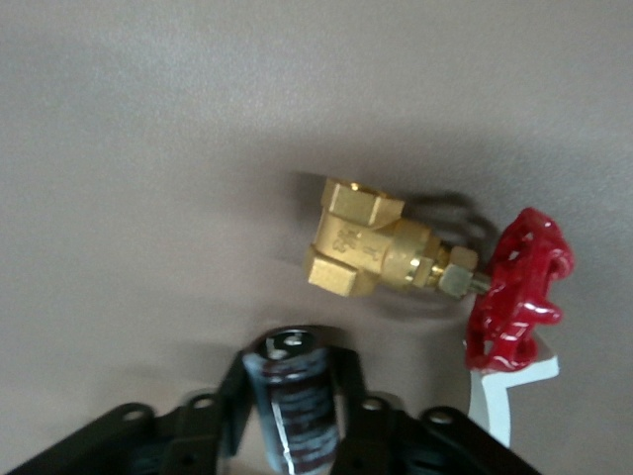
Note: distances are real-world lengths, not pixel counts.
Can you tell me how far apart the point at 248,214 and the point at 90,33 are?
8.1 cm

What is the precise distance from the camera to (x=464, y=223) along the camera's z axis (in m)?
0.139

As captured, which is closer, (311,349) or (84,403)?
(311,349)

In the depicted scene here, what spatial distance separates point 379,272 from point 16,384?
6.61 inches

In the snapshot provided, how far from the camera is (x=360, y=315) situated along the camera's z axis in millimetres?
151

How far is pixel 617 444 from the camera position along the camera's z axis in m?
0.159

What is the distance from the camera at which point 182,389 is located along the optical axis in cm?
16.4

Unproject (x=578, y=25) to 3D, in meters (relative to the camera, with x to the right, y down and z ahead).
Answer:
(0.082, -0.069, 0.121)

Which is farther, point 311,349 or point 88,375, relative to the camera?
point 88,375

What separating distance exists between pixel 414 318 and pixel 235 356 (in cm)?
7.3

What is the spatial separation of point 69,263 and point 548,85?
0.615ft

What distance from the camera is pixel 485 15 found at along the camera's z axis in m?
0.122

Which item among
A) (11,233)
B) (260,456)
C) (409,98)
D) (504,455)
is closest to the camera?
(504,455)

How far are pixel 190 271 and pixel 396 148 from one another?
0.090 meters

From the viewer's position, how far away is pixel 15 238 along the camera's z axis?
0.493ft

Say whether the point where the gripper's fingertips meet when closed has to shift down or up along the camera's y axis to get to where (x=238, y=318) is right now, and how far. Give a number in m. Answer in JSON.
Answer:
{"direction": "up", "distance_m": 0.032}

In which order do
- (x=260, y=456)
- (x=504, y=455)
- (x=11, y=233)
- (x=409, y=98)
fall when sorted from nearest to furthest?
(x=504, y=455), (x=409, y=98), (x=11, y=233), (x=260, y=456)

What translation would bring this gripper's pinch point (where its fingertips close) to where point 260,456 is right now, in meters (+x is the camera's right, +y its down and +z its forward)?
(-0.016, 0.034, 0.006)

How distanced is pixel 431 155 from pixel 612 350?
0.106 m

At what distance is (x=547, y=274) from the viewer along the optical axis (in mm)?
101

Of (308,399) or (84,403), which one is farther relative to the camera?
(84,403)

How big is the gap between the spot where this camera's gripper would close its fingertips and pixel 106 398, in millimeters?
84

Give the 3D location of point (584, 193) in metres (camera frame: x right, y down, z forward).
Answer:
(0.093, -0.017, 0.134)

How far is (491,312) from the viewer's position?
0.106 m

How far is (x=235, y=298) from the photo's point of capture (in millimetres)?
152

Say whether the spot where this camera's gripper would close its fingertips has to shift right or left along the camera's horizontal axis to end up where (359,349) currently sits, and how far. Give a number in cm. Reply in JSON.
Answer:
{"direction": "right", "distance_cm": 2.6}

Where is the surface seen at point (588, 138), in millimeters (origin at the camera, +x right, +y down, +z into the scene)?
(92, -35, 129)
